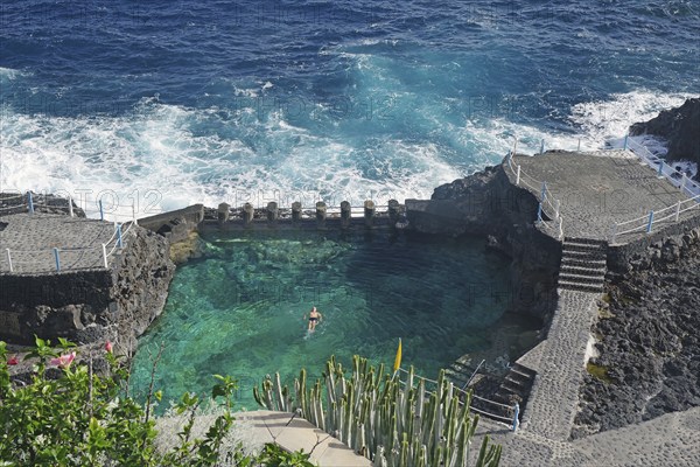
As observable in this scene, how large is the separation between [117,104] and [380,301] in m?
28.0

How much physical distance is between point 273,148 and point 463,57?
63.6 feet

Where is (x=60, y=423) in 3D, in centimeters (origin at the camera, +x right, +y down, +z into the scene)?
(-579, 378, 1748)

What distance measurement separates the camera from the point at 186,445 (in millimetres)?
17969

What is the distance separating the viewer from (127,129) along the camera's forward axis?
182 feet

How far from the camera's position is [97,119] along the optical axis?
5650 cm

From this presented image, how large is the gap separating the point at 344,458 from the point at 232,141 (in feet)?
104

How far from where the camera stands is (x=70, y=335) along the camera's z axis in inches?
1352

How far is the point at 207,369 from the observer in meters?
35.1

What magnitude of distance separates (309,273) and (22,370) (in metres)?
14.0

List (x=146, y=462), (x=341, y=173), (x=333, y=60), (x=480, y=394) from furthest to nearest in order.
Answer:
(x=333, y=60)
(x=341, y=173)
(x=480, y=394)
(x=146, y=462)

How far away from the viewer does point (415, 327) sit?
37.5 metres

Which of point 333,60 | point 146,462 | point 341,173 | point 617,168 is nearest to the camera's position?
point 146,462

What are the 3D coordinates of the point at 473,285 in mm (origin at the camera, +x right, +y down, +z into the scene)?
(5674, 2393, 40375)

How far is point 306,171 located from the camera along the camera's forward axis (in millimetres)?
51312

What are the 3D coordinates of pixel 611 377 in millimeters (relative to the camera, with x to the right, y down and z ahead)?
(9228, 5076, 30859)

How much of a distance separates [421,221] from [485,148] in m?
11.6

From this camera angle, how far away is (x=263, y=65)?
211 feet

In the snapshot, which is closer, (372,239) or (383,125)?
(372,239)

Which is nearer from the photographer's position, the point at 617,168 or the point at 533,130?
the point at 617,168

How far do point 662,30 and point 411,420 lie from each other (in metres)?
56.2

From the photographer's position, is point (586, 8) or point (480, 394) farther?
point (586, 8)

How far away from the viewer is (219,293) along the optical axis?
40000 mm
